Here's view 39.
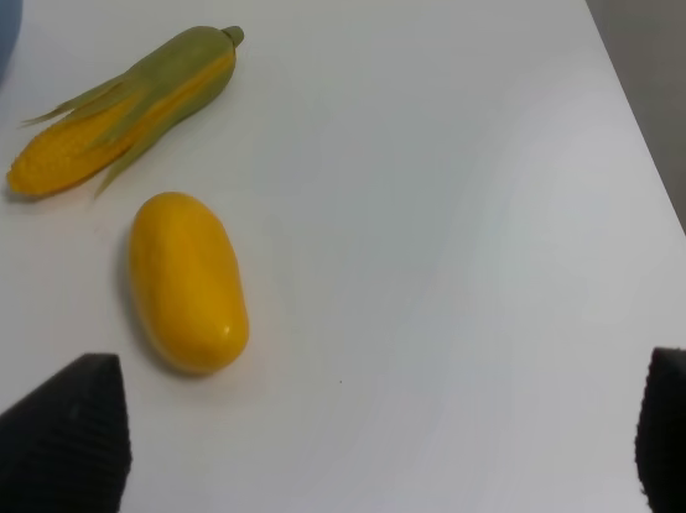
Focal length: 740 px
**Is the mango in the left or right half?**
left

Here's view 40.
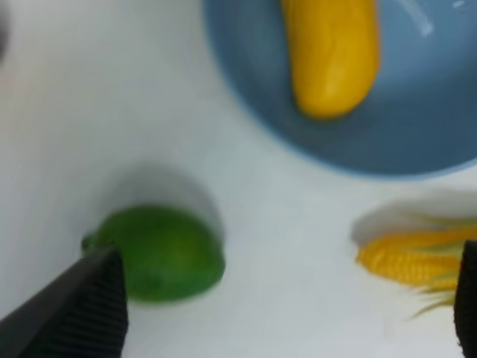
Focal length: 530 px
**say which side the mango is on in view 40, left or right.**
right

